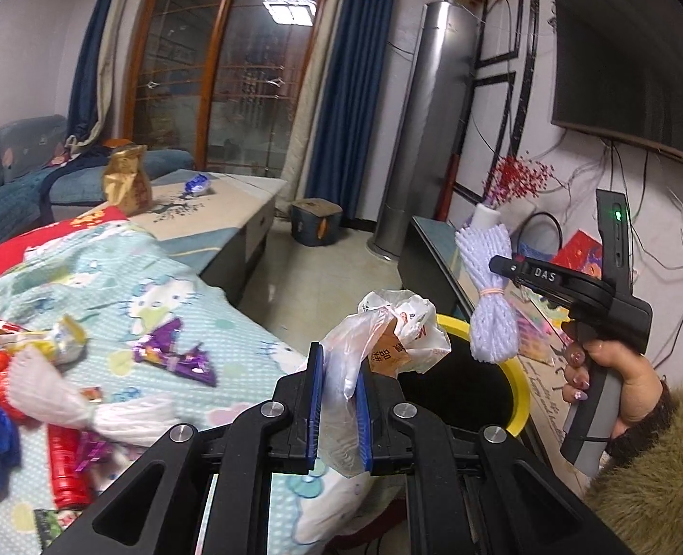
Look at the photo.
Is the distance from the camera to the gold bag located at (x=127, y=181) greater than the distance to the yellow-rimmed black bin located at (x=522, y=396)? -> yep
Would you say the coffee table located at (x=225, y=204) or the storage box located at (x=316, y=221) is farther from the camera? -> storage box
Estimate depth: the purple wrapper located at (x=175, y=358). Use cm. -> 21.4
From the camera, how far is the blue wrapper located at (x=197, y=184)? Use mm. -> 1112
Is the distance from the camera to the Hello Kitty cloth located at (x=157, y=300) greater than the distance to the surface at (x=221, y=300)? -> nope
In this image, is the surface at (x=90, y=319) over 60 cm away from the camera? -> nope
